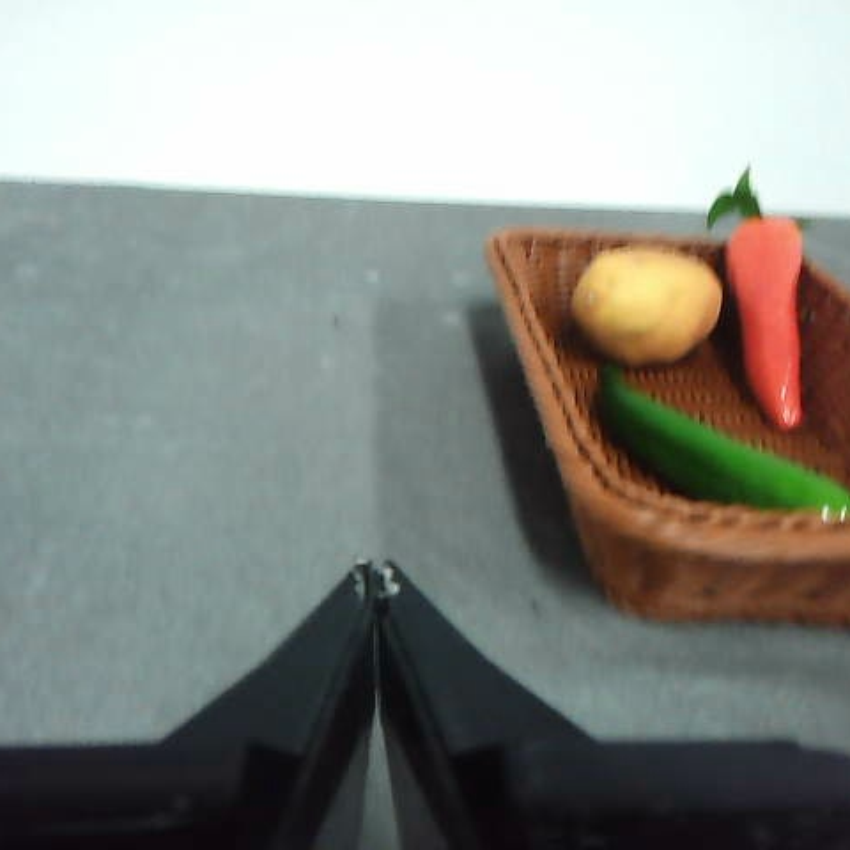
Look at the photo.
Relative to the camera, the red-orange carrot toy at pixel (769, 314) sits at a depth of 433 mm.
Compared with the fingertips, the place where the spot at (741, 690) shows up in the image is lower.
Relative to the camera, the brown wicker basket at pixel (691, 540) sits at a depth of 248 mm.
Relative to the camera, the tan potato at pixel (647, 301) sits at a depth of 421 mm.
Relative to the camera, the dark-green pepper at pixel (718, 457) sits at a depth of 334 mm.
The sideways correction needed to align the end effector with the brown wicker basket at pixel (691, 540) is 97 mm to the right.
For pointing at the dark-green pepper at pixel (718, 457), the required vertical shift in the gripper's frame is down.
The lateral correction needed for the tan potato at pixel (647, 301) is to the right.
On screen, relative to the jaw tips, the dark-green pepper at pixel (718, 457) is higher.
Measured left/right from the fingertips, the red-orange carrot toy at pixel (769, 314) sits 211 mm to the right.
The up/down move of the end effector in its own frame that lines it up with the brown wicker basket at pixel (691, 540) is 48 mm down.
